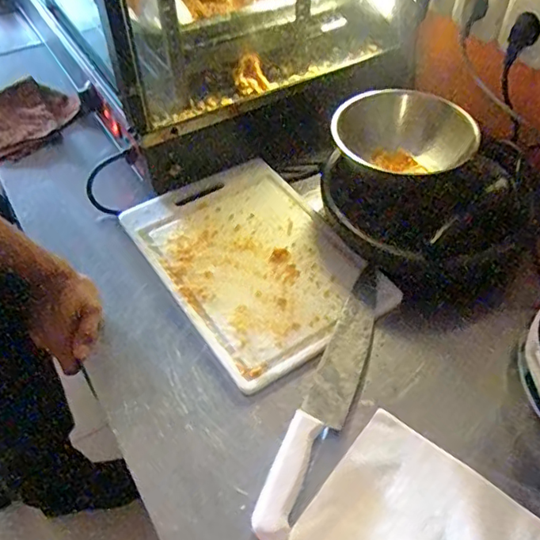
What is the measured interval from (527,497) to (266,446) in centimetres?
26.2

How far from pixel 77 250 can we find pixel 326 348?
0.375 m

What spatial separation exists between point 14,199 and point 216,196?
318mm

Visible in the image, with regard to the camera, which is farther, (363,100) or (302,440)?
(363,100)

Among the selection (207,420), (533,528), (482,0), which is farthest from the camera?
(482,0)

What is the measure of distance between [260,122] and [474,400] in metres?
0.481

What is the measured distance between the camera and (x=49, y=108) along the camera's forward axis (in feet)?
3.022

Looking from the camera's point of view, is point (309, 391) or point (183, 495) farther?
point (309, 391)

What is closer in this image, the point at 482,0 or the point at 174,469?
the point at 174,469

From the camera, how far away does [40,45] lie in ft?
3.610

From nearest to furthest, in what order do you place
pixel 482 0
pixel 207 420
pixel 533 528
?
pixel 533 528
pixel 207 420
pixel 482 0

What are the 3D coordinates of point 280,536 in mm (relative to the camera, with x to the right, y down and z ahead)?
(10, 247, 503)

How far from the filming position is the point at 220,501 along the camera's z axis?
0.531 metres

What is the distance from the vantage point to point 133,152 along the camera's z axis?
77.2cm

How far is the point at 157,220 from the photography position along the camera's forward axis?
766mm

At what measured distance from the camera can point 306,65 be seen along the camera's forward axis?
81.6cm

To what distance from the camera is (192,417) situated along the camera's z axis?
0.596 metres

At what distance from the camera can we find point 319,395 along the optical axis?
1.979ft

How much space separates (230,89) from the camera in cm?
75.8

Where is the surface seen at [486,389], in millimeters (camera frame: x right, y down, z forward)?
(248, 137, 623)

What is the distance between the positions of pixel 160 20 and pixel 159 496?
0.543m

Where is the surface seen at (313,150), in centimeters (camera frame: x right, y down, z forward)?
(6.8, -18.8, 85.5)

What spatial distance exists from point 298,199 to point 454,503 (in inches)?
17.60
